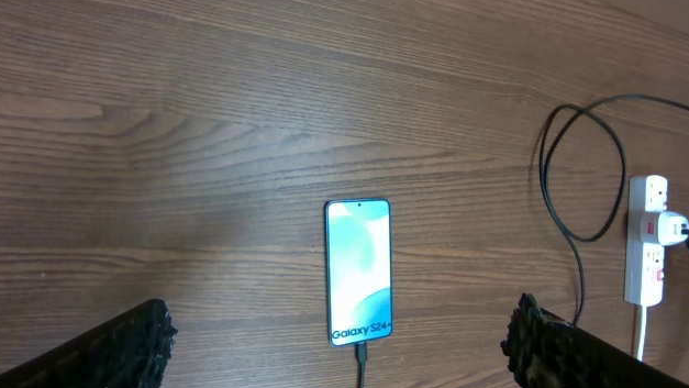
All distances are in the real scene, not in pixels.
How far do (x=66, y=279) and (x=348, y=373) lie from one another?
11.49 inches

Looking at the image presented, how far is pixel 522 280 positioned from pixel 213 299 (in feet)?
1.322

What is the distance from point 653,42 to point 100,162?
0.808 meters

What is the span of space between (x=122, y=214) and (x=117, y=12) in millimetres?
179

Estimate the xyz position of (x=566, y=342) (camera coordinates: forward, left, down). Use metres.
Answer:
(0.075, -0.047, 0.032)

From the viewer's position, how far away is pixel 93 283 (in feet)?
1.019

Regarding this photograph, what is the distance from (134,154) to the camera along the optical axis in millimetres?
320

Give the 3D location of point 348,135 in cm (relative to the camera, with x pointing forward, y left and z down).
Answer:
(39.4, -0.5, -6.4)

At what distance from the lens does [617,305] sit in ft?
1.873

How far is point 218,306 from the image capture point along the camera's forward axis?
349mm

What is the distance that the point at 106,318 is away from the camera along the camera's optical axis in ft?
1.032

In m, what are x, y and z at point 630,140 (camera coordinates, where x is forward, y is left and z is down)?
(0.571, -0.463, -0.087)

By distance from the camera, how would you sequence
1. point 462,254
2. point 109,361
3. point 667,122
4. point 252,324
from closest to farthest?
point 109,361 → point 252,324 → point 462,254 → point 667,122

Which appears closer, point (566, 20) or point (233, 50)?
point (233, 50)

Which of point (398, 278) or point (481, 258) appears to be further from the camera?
point (481, 258)

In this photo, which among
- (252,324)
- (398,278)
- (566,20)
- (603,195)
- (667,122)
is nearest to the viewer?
(252,324)

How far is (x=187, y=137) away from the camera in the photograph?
1.100 ft

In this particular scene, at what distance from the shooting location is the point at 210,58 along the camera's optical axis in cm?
34.1

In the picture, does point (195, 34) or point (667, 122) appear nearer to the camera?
point (195, 34)

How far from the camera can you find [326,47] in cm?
38.3

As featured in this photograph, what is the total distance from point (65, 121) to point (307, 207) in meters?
0.225

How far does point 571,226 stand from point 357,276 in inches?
13.93

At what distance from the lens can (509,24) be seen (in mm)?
474
